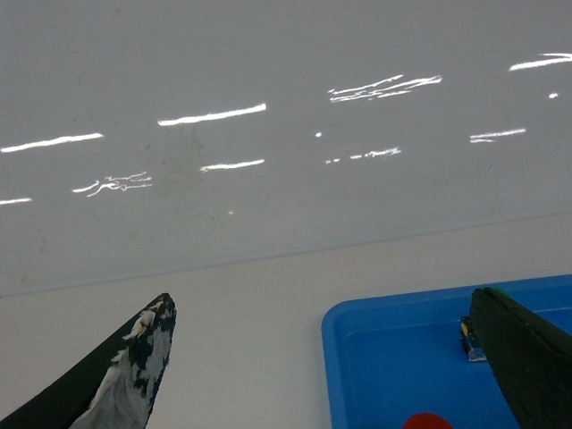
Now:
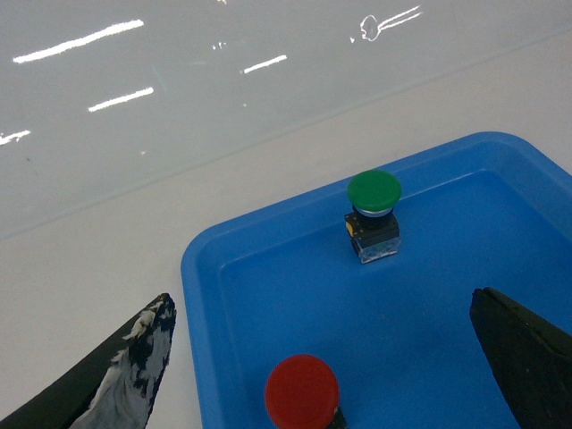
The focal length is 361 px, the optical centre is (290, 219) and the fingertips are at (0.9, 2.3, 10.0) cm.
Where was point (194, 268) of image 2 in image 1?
[333, 330]
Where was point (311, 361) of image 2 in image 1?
[437, 418]
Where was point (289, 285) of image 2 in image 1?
[404, 363]
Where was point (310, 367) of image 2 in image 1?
[436, 421]
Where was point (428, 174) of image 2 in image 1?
[536, 299]
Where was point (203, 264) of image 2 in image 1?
[338, 328]
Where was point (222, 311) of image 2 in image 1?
[348, 370]
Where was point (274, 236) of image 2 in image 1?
[395, 320]
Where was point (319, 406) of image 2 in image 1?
out of view
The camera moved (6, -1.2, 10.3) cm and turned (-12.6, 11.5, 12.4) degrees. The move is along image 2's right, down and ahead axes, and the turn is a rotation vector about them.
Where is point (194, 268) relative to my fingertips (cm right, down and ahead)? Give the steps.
In image 1: (333, 330)
Lens distortion: small
Without the rotation = (333, 330) rotated by (12.6, -11.5, -12.4) degrees = (274, 244)
Shift in x = 274 - 194 = 80 px
Pixels from centre = 274 - 290 = -16 px
Depth = (focal length * move right - pixels from centre * move ahead) / shift = (361 * 6 - (-16) * 10.3) / 80 = (2166 - (-164.8)) / 80 = 2330.8 / 80 = 29.1 cm
Right of the camera = (x - centre x) * depth / focal length = (194 - 290) * 29.1 / 361 = -7.7 cm
Down from the camera = (y - centre y) * depth / focal length = (268 - 219) * 29.1 / 361 = 3.9 cm
Offset = (right, down, depth) - fingertips = (-7.7, 3.9, 29.1) - (0.9, 2.3, 10.0) = (-8.6, 1.6, 19.1) cm
Would the fingertips close on that exact spot? no
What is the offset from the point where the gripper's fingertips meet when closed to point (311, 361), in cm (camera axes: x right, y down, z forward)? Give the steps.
In image 1: (437, 418)
Lens distortion: small
Without the rotation = (437, 418) rotated by (12.6, -11.5, -12.4) degrees = (376, 293)
Shift in y = 293 - 361 = -68 px
Pixels from centre = 293 - 219 = 74 px
Depth = (focal length * move down - pixels from centre * move ahead) / shift = (361 * (-1.2) - 74 * 10.3) / (-68) = (-433.2 - 762.2) / (-68) = -1195.4 / (-68) = 17.6 cm
Right of the camera = (x - centre x) * depth / focal length = (311 - 290) * 17.6 / 361 = 1.0 cm
Down from the camera = (y - centre y) * depth / focal length = (361 - 219) * 17.6 / 361 = 6.9 cm
Offset = (right, down, depth) - fingertips = (1.0, 6.9, 17.6) - (0.9, 2.3, 10.0) = (0.1, 4.6, 7.6) cm
Would the fingertips close on that exact spot? no
